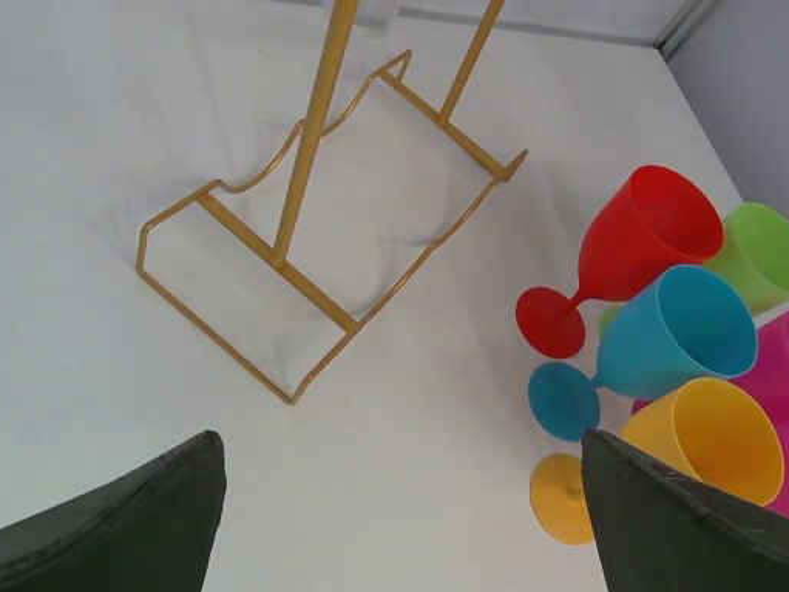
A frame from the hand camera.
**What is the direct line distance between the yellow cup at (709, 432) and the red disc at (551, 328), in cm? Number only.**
19.1

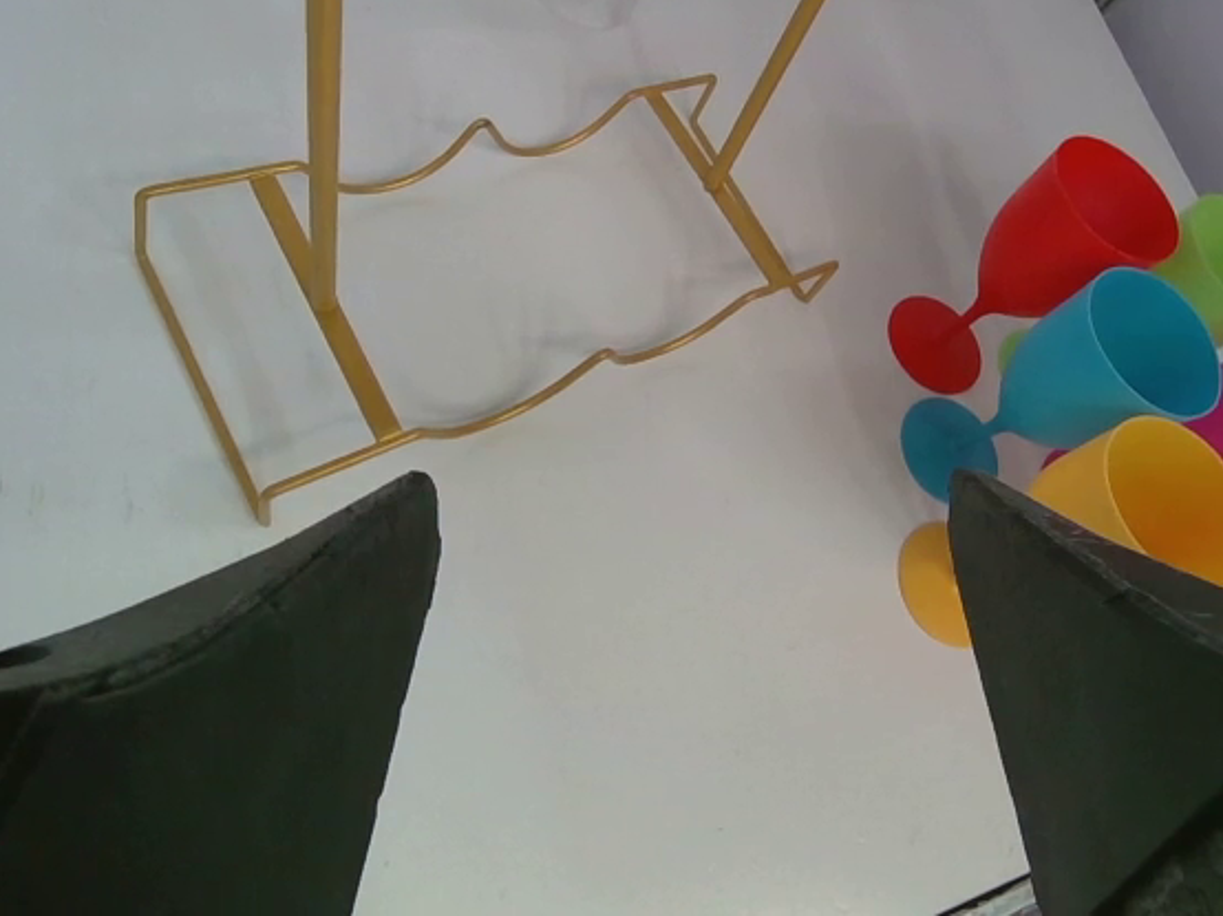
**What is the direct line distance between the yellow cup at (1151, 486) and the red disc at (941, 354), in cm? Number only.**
18.9

